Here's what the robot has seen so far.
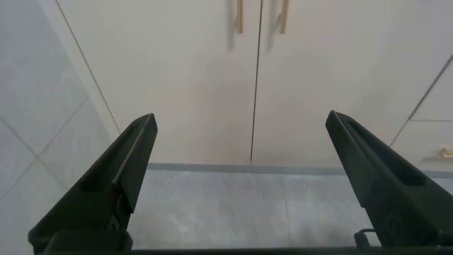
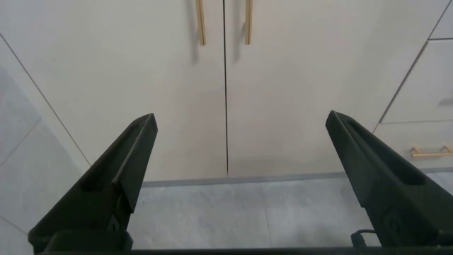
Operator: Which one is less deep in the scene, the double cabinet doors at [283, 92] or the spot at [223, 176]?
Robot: Weighing the double cabinet doors at [283, 92] against the spot at [223, 176] for camera distance, the nearer is the double cabinet doors at [283, 92].
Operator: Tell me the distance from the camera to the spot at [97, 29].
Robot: As far as I can tell, the spot at [97, 29] is 0.391m from the camera.
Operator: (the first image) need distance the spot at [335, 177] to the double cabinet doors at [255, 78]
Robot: distance from the spot at [335, 177] to the double cabinet doors at [255, 78] is roughly 0.548m
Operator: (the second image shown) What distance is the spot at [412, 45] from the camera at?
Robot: The depth at the spot at [412, 45] is 0.457m.
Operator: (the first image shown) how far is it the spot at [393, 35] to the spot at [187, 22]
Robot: In the real scene, the spot at [393, 35] and the spot at [187, 22] are separated by 0.414m, point to point.
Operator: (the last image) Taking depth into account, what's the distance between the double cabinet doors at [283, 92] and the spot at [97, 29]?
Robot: The distance separating the double cabinet doors at [283, 92] and the spot at [97, 29] is roughly 0.380m.
